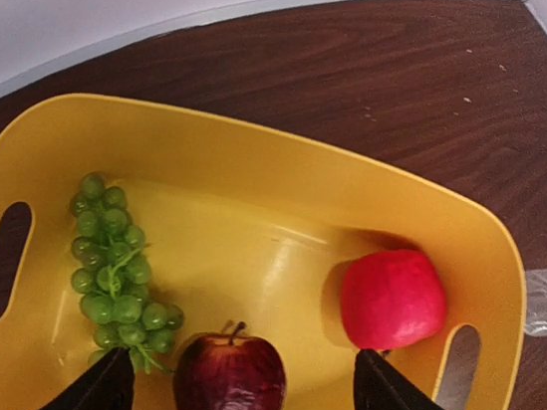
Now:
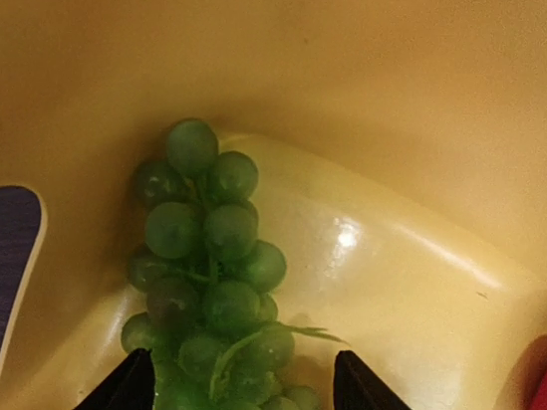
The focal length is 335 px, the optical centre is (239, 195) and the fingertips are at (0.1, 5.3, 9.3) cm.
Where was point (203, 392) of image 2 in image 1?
[109, 295]
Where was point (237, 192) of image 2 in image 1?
[115, 203]
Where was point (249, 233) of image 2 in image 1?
[122, 220]
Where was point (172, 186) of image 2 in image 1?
[87, 204]
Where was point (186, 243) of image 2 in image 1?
[94, 229]
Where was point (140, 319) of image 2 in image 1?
[79, 271]
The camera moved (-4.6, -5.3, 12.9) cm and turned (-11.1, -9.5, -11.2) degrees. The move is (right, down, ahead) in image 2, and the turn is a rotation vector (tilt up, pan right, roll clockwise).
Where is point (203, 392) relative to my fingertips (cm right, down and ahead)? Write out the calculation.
Same point in image 1: (109, 295)
Lens distortion: noticeable, but triangulation still works here
With the camera's turn undone = (109, 295) rotated by (11.1, 9.5, 11.2) degrees = (163, 205)
Disparity in y = 205 - 392 = -187 px
Pixels from centre = 205 - 195 = 10 px
Depth = (focal length · move down - pixels from centre · move ahead) / disparity = (335 · (-5.3) - 10 · 12.9) / (-187) = (-1775.5 - 129) / (-187) = -1904.5 / (-187) = 10.2 cm
Right of the camera ≈ -1.2 cm
Down from the camera ≈ 6.8 cm
Offset = (right, down, depth) - fingertips = (-1.2, 6.8, 10.2) - (0.1, 5.3, 9.3) = (-1.3, 1.5, 0.9) cm
If I closed now, would that point be between the fingertips? maybe
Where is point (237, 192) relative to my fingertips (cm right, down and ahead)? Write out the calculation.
Same point in image 1: (115, 203)
Lens distortion: small
With the camera's turn undone = (115, 203) rotated by (11.1, 9.5, 11.2) degrees = (180, 120)
Disparity in y = 120 - 192 = -72 px
Pixels from centre = 120 - 195 = -75 px
Depth = (focal length · move down - pixels from centre · move ahead) / disparity = (335 · (-5.3) - (-75) · 12.9) / (-72) = (-1775.5 - (-967.5)) / (-72) = -808 / (-72) = 11.2 cm
Right of the camera = (x - centre x) · depth / focal length = (237 - 239) · 11.2 / 335 = -0.1 cm
Down from the camera = (y - centre y) · depth / focal length = (192 - 195) · 11.2 / 335 = -0.1 cm
Offset = (right, down, depth) - fingertips = (-0.1, -0.1, 11.2) - (0.1, 5.3, 9.3) = (-0.2, -5.4, 1.9) cm
If I closed now, would that point be between the fingertips? no
